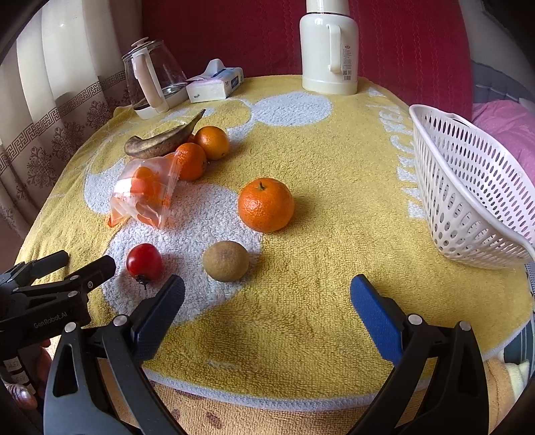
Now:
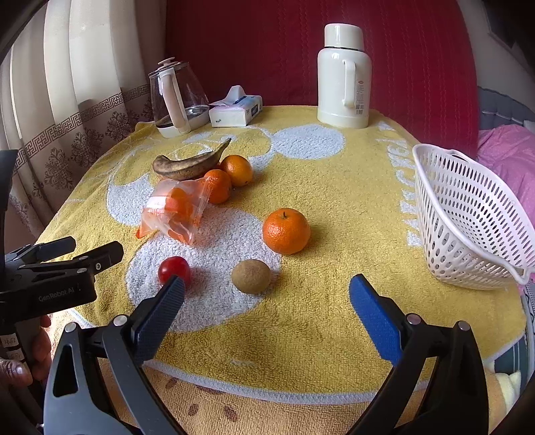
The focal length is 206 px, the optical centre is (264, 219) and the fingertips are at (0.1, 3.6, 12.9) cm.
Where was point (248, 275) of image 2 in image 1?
[221, 260]
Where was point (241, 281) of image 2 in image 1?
[213, 268]
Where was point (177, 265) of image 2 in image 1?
[143, 253]
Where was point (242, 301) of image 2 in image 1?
[219, 291]
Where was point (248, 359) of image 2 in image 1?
[227, 361]
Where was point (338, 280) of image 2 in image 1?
[330, 261]
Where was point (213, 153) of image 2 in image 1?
[184, 126]
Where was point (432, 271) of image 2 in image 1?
[439, 248]
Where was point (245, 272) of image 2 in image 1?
[217, 257]
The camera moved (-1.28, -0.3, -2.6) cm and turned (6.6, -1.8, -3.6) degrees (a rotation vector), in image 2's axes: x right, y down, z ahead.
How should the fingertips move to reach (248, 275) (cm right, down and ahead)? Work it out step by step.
Same point in image 1: (221, 260)
Lens distortion: small
Corrected for the turn = (221, 260) rotated by (-6.6, 1.8, 3.6) degrees = (223, 282)
Shift in x = 223 - 248 = -25 px
Pixels from centre = 223 - 264 = -41 px
Depth = (focal length × move right - pixels from centre × move ahead) / shift = (206 × (-1.28) - (-41) × (-2.6)) / (-25) = (-263.68 - 106.6) / (-25) = -370.28 / (-25) = 14.8 cm
Right of the camera = (x - centre x) × depth / focal length = (248 - 264) × 14.8 / 206 = -1.1 cm
Down from the camera = (y - centre y) × depth / focal length = (275 - 219) × 14.8 / 206 = 4.0 cm
Offset = (right, down, depth) - fingertips = (-1.1, 4.0, 14.8) - (0.1, 3.6, 12.9) = (-1.2, 0.4, 1.9) cm
Would the fingertips close on that exact spot? no
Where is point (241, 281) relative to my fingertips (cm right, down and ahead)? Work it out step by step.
Same point in image 1: (213, 268)
Lens distortion: small
Corrected for the turn = (213, 268) rotated by (-6.6, 1.8, 3.6) degrees = (214, 290)
Shift in x = 214 - 241 = -27 px
Pixels from centre = 214 - 264 = -50 px
Depth = (focal length × move right - pixels from centre × move ahead) / shift = (206 × (-1.28) - (-50) × (-2.6)) / (-27) = (-263.68 - 130) / (-27) = -393.68 / (-27) = 14.6 cm
Right of the camera = (x - centre x) × depth / focal length = (241 - 264) × 14.6 / 206 = -1.6 cm
Down from the camera = (y - centre y) × depth / focal length = (281 - 219) × 14.6 / 206 = 4.4 cm
Offset = (right, down, depth) - fingertips = (-1.6, 4.4, 14.6) - (0.1, 3.6, 12.9) = (-1.7, 0.8, 1.7) cm
Would the fingertips close on that exact spot? maybe
